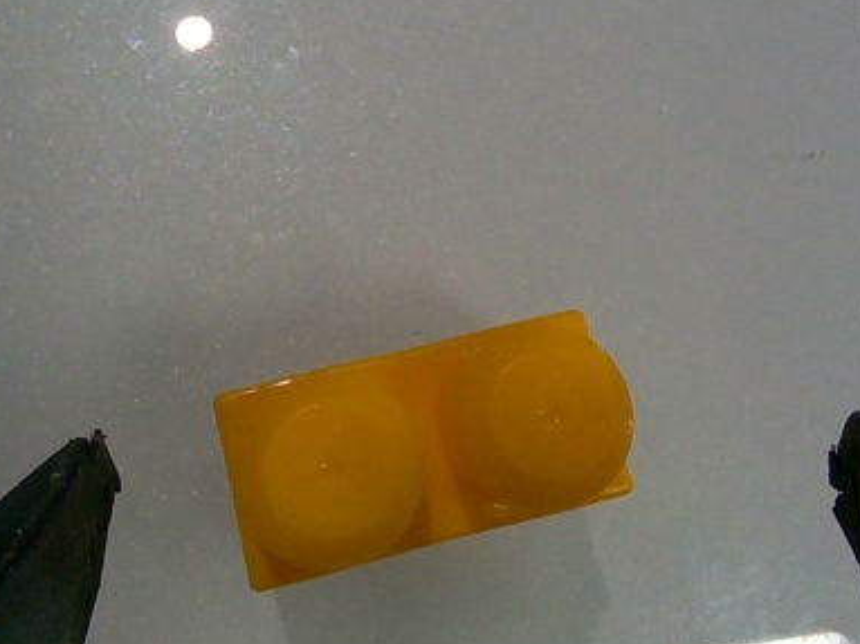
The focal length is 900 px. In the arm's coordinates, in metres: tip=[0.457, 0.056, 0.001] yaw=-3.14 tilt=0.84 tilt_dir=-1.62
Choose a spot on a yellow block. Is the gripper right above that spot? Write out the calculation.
Yellow block: pixel (371, 458)
Spot straight below the gripper: (417, 442)
Gap right in the picture ≈ -0.006 m
Gap up in the picture ≈ -0.003 m
Picture right, in the arm's axes = (cos(yaw), sin(yaw)) = (cos(-3.14), sin(-3.14)) = (-1.000, -0.002)
Picture up, in the arm's axes = (-sin(yaw), cos(yaw)) = (0.002, -1.000)
Move = gap right × picture right + gap up × picture up = -0.006 × (-1.000, -0.002) + (-0.003) × (0.002, -1.000) = (0.006, 0.003) m
New position = tip + move = (0.457, 0.056) + (0.006, 0.003) = (0.463, 0.059) m
Length of the move = √(0.006² + 0.003²) = 0.007 m
Lined up (within 0.02 m)? 0.007 < 0.02, so yes
